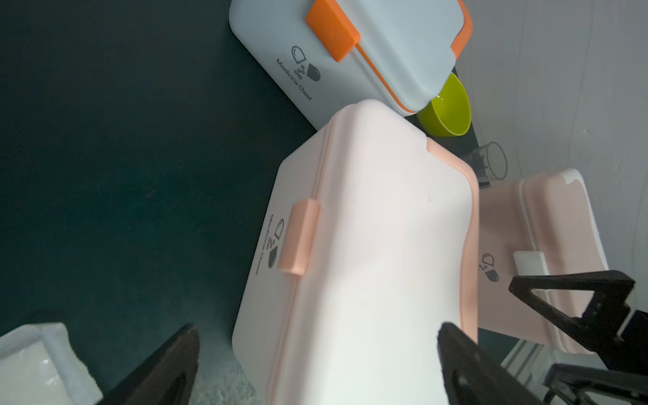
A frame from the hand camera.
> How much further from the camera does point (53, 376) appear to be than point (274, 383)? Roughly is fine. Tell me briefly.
35 millimetres behind.
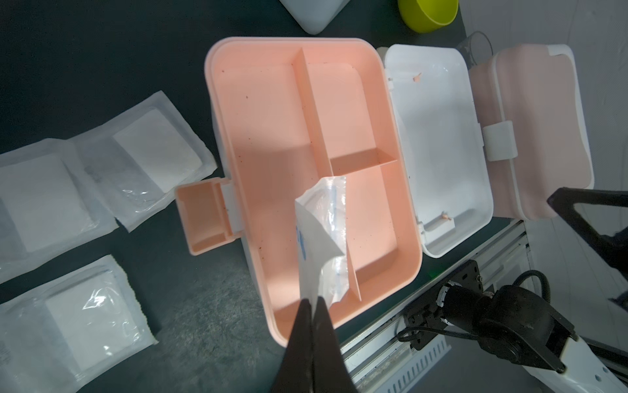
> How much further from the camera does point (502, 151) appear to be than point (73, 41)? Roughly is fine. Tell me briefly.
68 millimetres behind.
